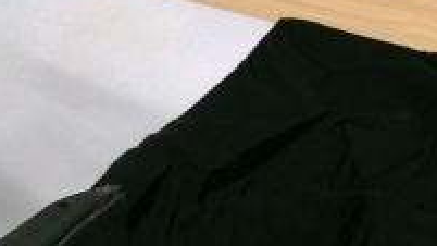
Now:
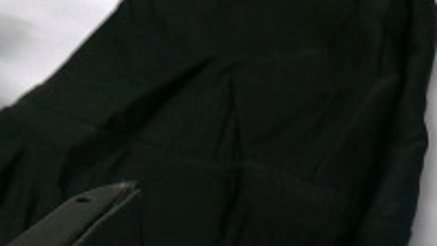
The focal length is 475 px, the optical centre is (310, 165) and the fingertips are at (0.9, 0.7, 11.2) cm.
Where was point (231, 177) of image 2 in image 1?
[350, 203]
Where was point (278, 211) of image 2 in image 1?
[396, 228]
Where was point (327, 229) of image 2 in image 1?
[434, 245]
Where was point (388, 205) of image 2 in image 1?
out of view
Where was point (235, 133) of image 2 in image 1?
[352, 171]
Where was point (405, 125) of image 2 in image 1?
out of view
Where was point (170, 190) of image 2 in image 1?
[293, 210]
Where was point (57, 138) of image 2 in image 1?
[200, 161]
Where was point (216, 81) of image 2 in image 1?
[331, 130]
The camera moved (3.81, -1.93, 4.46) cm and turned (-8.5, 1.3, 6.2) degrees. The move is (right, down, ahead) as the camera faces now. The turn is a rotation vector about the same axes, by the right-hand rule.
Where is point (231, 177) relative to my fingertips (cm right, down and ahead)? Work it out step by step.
Match in image 1: (350, 203)
Lens distortion: small
Without the rotation = (350, 203) rotated by (8.5, -1.3, -6.2) degrees = (339, 129)
Shift in x = 339 - 231 = 108 px
Pixels from centre = 339 - 310 = 29 px
Depth = (focal length · move right - pixels from centre · move ahead) / shift = (475 · 3.81 - 29 · 4.46) / 108 = (1809.75 - 129.34) / 108 = 1680.41 / 108 = 15.6 cm
Right of the camera = (x - centre x) · depth / focal length = (231 - 310) · 15.6 / 475 = -2.6 cm
Down from the camera = (y - centre y) · depth / focal length = (177 - 165) · 15.6 / 475 = 0.4 cm
From the fingertips = (right, down, depth) - fingertips = (-2.6, 0.4, 15.6) - (0.9, 0.7, 11.2) = (-3.5, -0.3, 4.4) cm
Between the fingers? no
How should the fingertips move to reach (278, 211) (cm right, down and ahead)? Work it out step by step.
Match in image 1: (396, 228)
Lens distortion: small
Without the rotation = (396, 228) rotated by (8.5, -1.3, -6.2) degrees = (387, 148)
Shift in x = 387 - 278 = 109 px
Pixels from centre = 387 - 310 = 77 px
Depth = (focal length · move right - pixels from centre · move ahead) / shift = (475 · 3.81 - 77 · 4.46) / 109 = (1809.75 - 343.42) / 109 = 1466.33 / 109 = 13.5 cm
Right of the camera = (x - centre x) · depth / focal length = (278 - 310) · 13.5 / 475 = -0.9 cm
Down from the camera = (y - centre y) · depth / focal length = (211 - 165) · 13.5 / 475 = 1.3 cm
From the fingertips = (right, down, depth) - fingertips = (-0.9, 1.3, 13.5) - (0.9, 0.7, 11.2) = (-1.8, 0.6, 2.3) cm
Between the fingers? no
